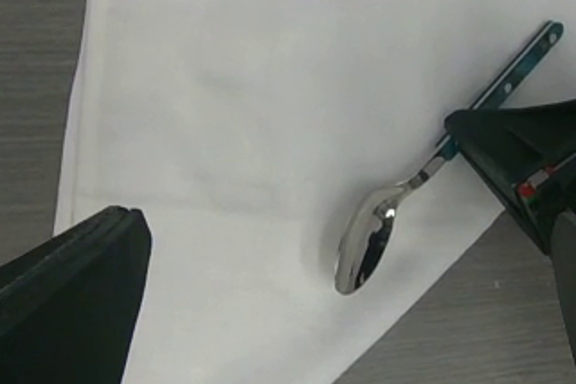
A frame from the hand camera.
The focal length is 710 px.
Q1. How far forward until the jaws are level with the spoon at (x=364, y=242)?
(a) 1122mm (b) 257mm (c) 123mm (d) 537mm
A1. c

